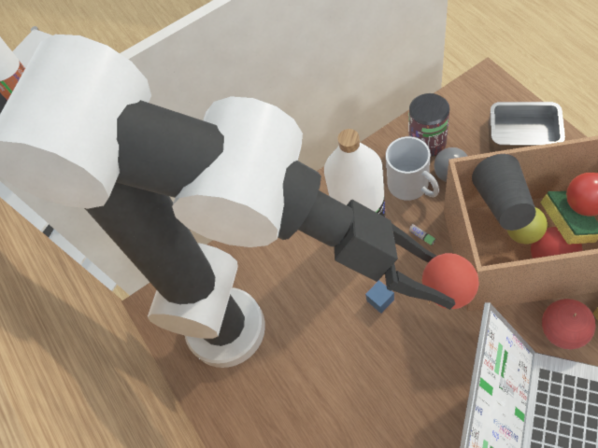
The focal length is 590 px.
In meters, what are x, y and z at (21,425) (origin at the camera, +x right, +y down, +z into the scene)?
(-0.200, 0.145, 0.443)

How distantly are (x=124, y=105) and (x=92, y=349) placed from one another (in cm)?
34.9

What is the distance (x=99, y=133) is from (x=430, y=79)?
112.4 cm

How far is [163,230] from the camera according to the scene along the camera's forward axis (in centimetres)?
66.6

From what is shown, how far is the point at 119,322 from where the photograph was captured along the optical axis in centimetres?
97.8

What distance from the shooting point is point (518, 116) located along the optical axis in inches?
45.66

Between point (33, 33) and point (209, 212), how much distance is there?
61.64 inches

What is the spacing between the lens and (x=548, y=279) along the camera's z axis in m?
0.903

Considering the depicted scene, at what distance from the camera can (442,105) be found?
1071 millimetres

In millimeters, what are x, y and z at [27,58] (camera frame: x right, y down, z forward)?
(-789, -484, 1786)

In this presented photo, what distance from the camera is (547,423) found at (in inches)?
34.71

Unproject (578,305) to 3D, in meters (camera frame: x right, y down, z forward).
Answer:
(0.436, 0.128, 0.902)

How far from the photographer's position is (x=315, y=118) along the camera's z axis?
1.307 m

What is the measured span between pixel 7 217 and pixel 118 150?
336 millimetres

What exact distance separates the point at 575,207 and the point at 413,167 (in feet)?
1.058

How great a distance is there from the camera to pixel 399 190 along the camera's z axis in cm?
109.5

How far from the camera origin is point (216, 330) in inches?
33.63
